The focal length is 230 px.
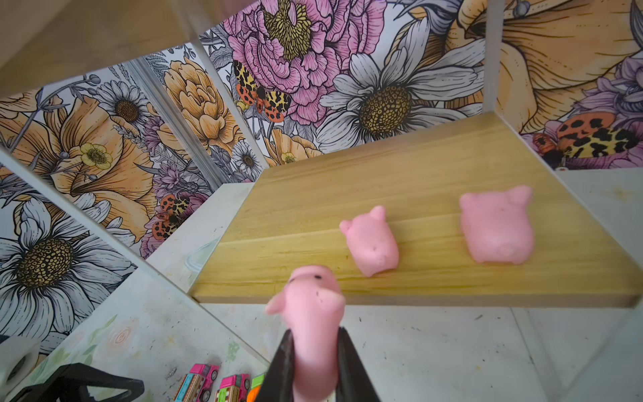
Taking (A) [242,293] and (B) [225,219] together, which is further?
(B) [225,219]

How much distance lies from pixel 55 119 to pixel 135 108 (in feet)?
0.542

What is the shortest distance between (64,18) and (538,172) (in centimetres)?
26.5

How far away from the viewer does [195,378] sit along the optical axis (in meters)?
0.288

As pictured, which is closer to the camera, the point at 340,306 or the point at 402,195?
the point at 340,306

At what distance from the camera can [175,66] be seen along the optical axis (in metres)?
0.596

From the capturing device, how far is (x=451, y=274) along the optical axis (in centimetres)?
13.2

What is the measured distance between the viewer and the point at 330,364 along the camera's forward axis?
8.0cm

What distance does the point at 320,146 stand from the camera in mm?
553

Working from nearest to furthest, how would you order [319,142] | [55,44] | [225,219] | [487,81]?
1. [55,44]
2. [487,81]
3. [319,142]
4. [225,219]

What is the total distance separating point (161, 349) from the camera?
383mm

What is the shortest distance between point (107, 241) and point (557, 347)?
0.392 meters

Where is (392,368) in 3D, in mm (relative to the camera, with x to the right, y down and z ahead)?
(85, 161, 248)

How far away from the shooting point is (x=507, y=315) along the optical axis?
0.804 ft

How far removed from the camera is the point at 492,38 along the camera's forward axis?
0.661ft

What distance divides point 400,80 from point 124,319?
2.293 ft

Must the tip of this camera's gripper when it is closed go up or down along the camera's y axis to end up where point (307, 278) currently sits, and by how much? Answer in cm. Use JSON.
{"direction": "up", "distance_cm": 2.5}

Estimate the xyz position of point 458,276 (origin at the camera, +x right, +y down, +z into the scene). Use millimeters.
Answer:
(83, 34, 130)

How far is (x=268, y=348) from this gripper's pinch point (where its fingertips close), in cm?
26.4

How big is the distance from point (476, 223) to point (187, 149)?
84.1cm

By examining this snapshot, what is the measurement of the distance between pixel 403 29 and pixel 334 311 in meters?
0.412

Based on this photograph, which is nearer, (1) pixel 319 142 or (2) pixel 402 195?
(2) pixel 402 195

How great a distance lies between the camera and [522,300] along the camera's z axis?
0.115 meters

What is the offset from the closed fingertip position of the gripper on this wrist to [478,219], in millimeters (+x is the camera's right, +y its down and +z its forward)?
(91, -47, 30)

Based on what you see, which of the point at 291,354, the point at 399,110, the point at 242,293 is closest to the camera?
the point at 291,354

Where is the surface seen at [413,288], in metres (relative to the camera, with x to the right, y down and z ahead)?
(0.058, 0.042, 0.134)

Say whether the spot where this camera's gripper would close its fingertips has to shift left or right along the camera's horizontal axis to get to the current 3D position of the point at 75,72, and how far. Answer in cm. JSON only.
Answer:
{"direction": "left", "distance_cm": 15.7}
